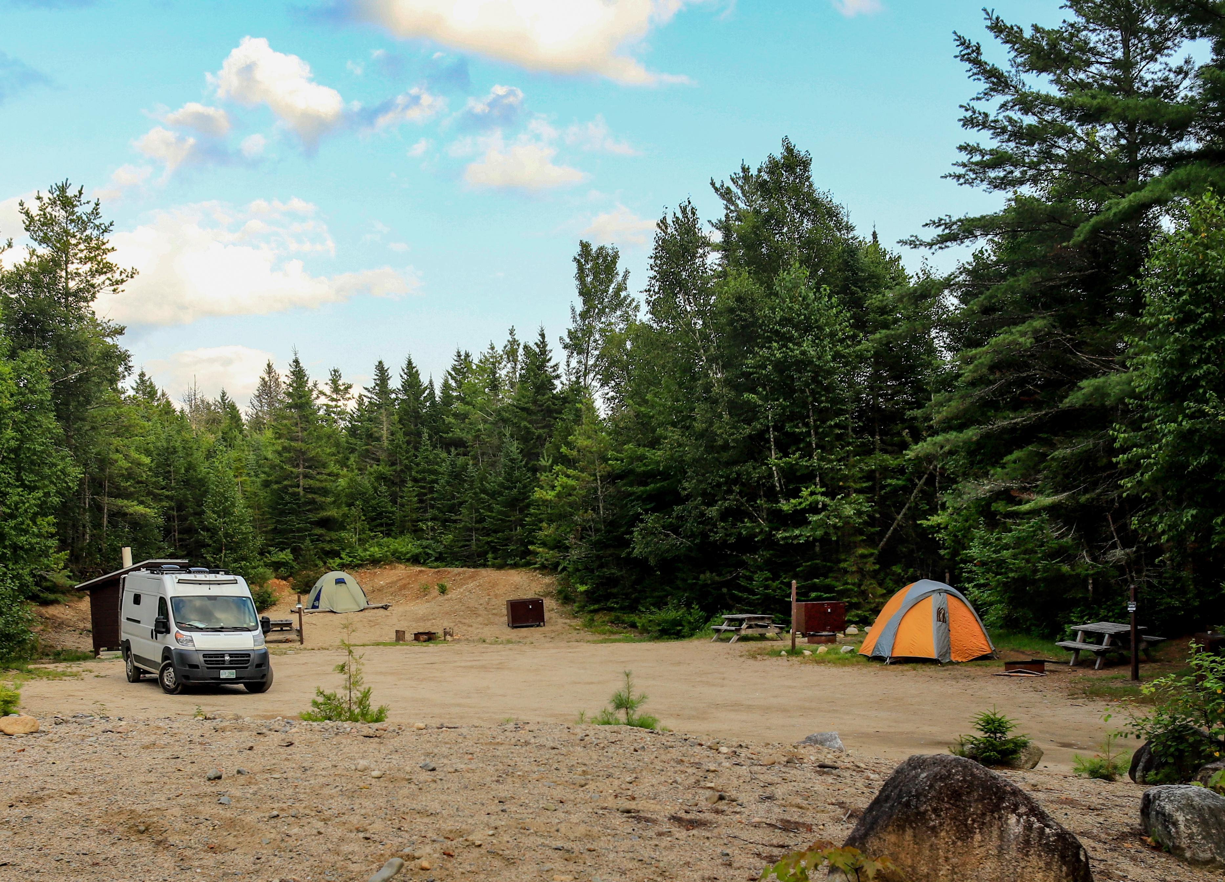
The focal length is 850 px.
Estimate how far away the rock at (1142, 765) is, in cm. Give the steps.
Edge pixels: (1149, 744), (1129, 778)
Actual size ≈ 34.2 cm
Size in the image = √((1149 - 1129)² + (778 - 744)²) = 39 px
Depth = focal length × actual size / size in the image = 850 × 34.2 / 39 = 745.4 cm
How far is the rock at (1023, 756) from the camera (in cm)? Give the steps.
Edge pixels: (1010, 768), (1037, 745)
Actual size ≈ 33.8 cm
Size in the image = √((1037 - 1010)² + (768 - 745)²) = 35 px
Depth = focal length × actual size / size in the image = 850 × 33.8 / 35 = 820.9 cm
